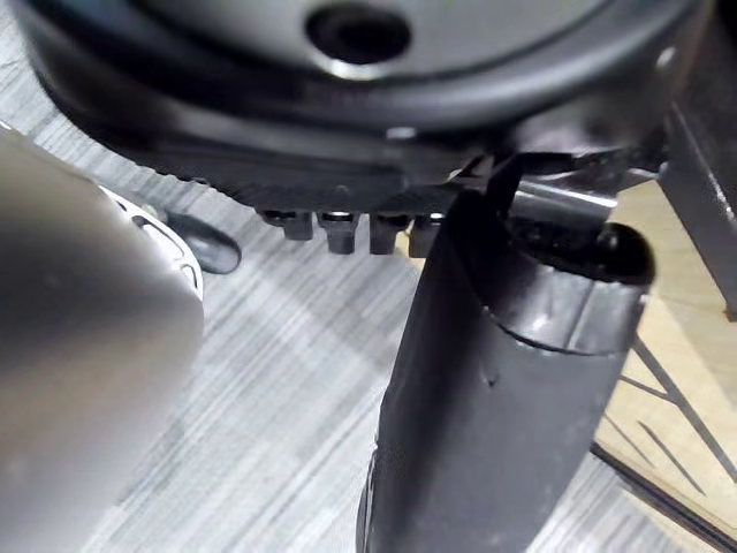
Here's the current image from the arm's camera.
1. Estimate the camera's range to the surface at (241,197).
~7.0 centimeters
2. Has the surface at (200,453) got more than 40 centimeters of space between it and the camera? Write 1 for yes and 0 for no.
1
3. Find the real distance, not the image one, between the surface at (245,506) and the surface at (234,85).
~82.1 centimeters
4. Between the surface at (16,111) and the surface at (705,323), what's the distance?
~82.6 centimeters
